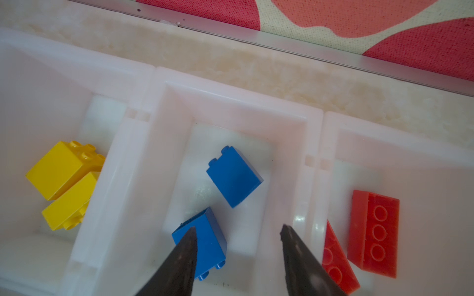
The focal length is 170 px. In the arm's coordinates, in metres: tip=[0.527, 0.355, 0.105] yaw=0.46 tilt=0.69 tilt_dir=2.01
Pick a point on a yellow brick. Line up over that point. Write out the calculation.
Yellow brick: pixel (71, 159)
Going straight down, the gripper lands at: (236, 211)
Error right in the image ≈ -0.147 m
Error up in the image ≈ 0.047 m
Image right, in the arm's axes = (cos(yaw), sin(yaw)) = (cos(0.46), sin(0.46)) = (0.896, 0.444)
Image up, in the arm's axes = (-sin(yaw), cos(yaw)) = (-0.444, 0.896)
Move = error right × image right + error up × image up = -0.147 × (0.896, 0.444) + 0.047 × (-0.444, 0.896) = (-0.153, -0.023) m
Target = tip + move = (0.527, 0.355) + (-0.153, -0.023) = (0.374, 0.332) m
Length of the move = √((-0.153)² + (-0.023)²) = 0.155 m
Already lined up (within 0.02 m)? 0.155 ≥ 0.02, so no
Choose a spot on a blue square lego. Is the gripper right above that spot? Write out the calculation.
Blue square lego: pixel (236, 178)
Going straight down, the gripper lands at: (236, 211)
Error right in the image ≈ -0.001 m
Error up in the image ≈ 0.030 m
Image right, in the arm's axes = (cos(yaw), sin(yaw)) = (cos(0.46), sin(0.46)) = (0.896, 0.444)
Image up, in the arm's axes = (-sin(yaw), cos(yaw)) = (-0.444, 0.896)
Move = error right × image right + error up × image up = -0.001 × (0.896, 0.444) + 0.030 × (-0.444, 0.896) = (-0.014, 0.026) m
Target = tip + move = (0.527, 0.355) + (-0.014, 0.026) = (0.513, 0.381) m
Length of the move = √((-0.014)² + 0.026²) = 0.030 m
Lined up (within 0.02 m)? 0.030 ≥ 0.02, so no
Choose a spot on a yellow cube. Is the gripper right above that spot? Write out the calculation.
Yellow cube: pixel (65, 213)
Going straight down, the gripper lands at: (236, 211)
Error right in the image ≈ -0.145 m
Error up in the image ≈ 0.005 m
Image right, in the arm's axes = (cos(yaw), sin(yaw)) = (cos(0.46), sin(0.46)) = (0.896, 0.444)
Image up, in the arm's axes = (-sin(yaw), cos(yaw)) = (-0.444, 0.896)
Move = error right × image right + error up × image up = -0.145 × (0.896, 0.444) + 0.005 × (-0.444, 0.896) = (-0.132, -0.060) m
Target = tip + move = (0.527, 0.355) + (-0.132, -0.060) = (0.395, 0.295) m
Length of the move = √((-0.132)² + (-0.060)²) = 0.145 m
Lined up (within 0.02 m)? 0.145 ≥ 0.02, so no
